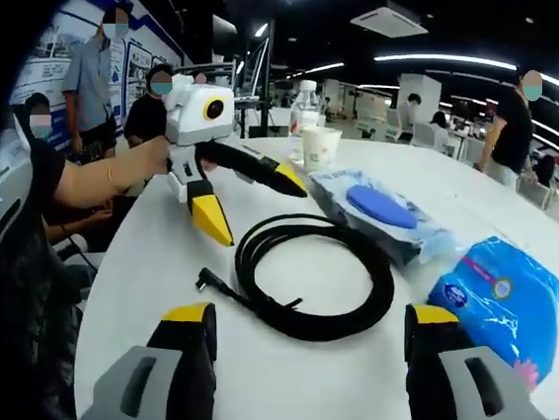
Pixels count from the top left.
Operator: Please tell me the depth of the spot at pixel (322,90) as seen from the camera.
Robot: The spot at pixel (322,90) has a depth from the camera of 194.0 inches.
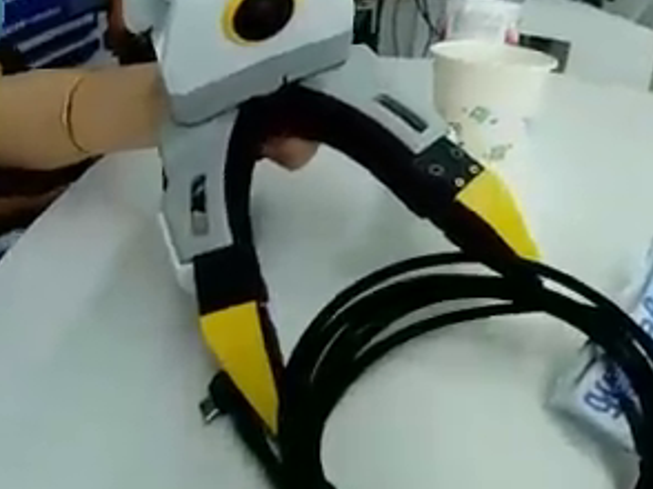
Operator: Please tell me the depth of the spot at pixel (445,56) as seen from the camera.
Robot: The spot at pixel (445,56) has a depth from the camera of 9.8 inches.
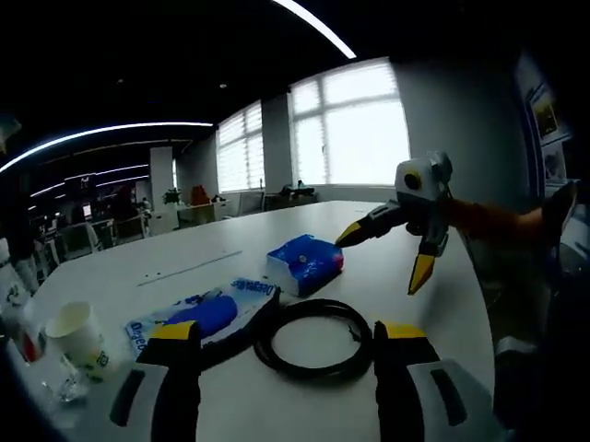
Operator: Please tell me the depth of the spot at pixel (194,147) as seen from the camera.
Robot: The spot at pixel (194,147) has a depth from the camera of 199.8 inches.
